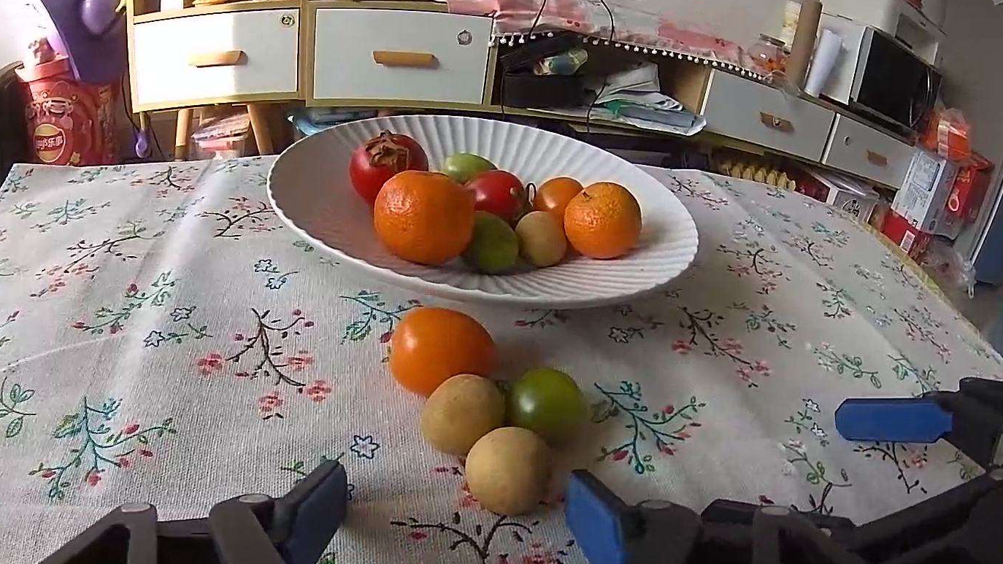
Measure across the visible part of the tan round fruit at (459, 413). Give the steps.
Actual size ≈ 2.8 cm
Endpoints: (427, 441), (495, 384)
Size in pixels = sqrt((495 - 427)^2 + (441 - 384)^2) = 89 px
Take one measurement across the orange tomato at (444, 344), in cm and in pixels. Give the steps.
Actual size ≈ 3.6 cm
Endpoints: (388, 363), (487, 331)
Size in pixels = sqrt((487 - 388)^2 + (363 - 331)^2) = 104 px
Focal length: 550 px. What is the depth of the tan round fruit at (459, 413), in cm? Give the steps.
Distance = focal length * actual size / size in pixels = 550 * 2.8 / 89 = 17.3 cm
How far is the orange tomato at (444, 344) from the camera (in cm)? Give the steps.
Distance = focal length * actual size / size in pixels = 550 * 3.6 / 104 = 19.0 cm
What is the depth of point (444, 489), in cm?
16.6
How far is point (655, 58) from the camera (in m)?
1.150
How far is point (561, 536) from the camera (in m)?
0.155
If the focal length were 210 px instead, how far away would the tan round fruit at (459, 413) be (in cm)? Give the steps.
Distance = focal length * actual size / size in pixels = 210 * 2.8 / 89 = 6.6 cm
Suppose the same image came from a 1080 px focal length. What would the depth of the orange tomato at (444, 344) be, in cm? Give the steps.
Distance = focal length * actual size / size in pixels = 1080 * 3.6 / 104 = 37.4 cm
